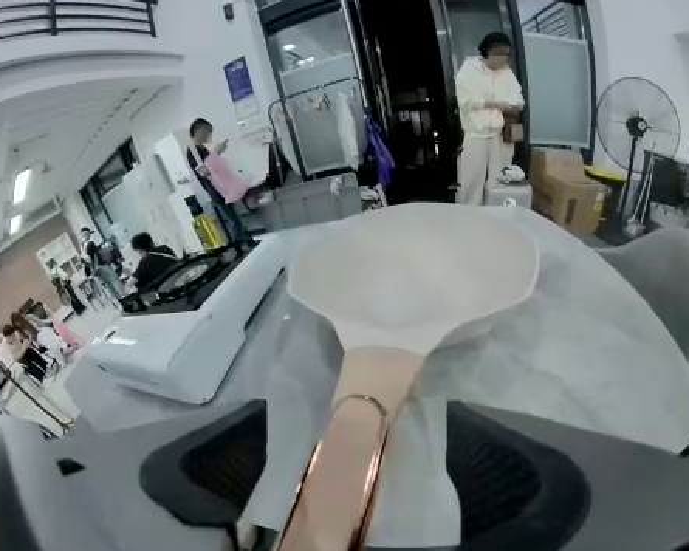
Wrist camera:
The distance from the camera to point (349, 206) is 7.3 ft.
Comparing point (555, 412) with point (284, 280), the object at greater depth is point (284, 280).
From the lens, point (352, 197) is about 7.1 ft away.
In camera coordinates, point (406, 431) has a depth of 0.6 ft.
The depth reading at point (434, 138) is 7.8 ft.
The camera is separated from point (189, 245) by 9.4 ft.
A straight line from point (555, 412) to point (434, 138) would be 9.5 ft long.
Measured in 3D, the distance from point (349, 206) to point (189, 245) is 7.4 ft.
